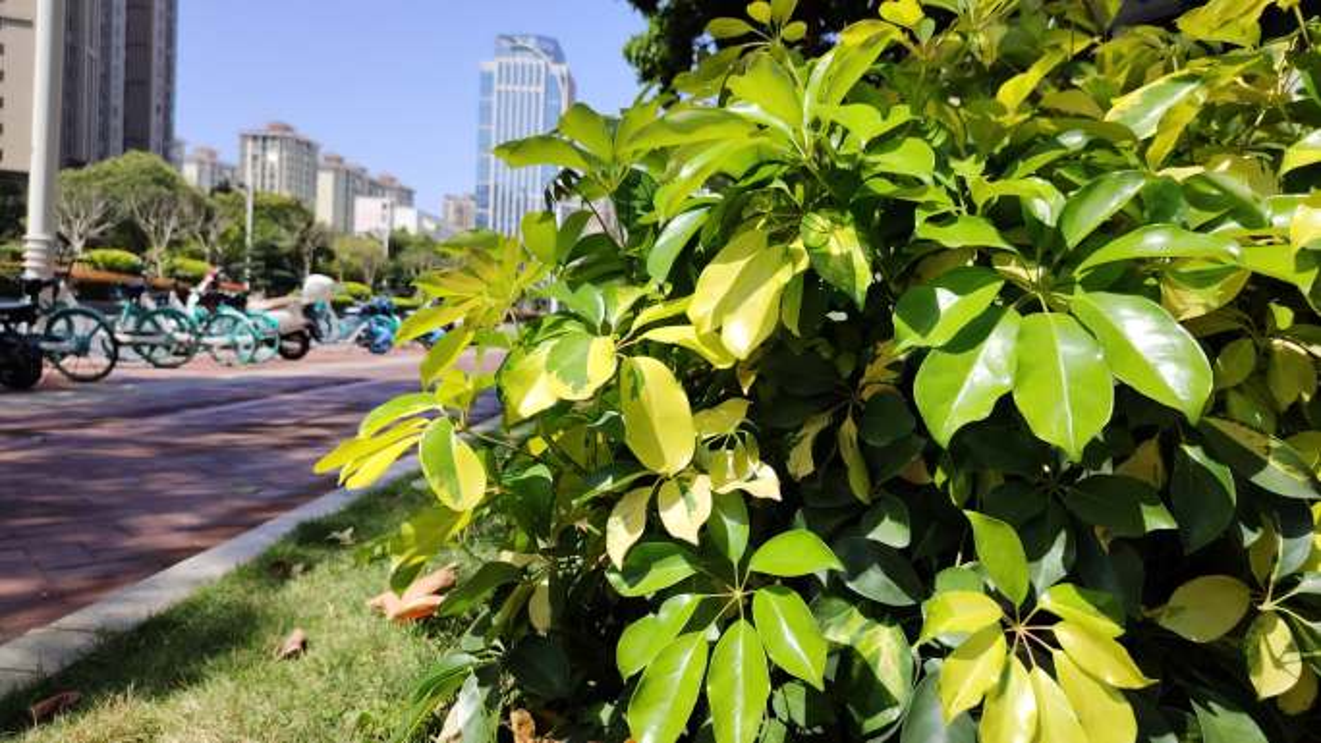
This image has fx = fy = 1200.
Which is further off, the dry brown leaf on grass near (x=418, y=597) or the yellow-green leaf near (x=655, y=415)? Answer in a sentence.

The dry brown leaf on grass is farther.

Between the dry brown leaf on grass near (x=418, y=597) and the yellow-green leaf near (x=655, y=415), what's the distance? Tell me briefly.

About 0.80 m, straight-line.

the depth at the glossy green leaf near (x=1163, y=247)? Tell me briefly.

About 0.74 m.

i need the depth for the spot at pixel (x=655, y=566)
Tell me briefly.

Roughly 0.84 m.

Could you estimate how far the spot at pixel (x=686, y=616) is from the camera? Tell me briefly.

Close to 0.83 m.

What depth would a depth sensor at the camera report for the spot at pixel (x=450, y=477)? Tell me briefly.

0.83 m or so.

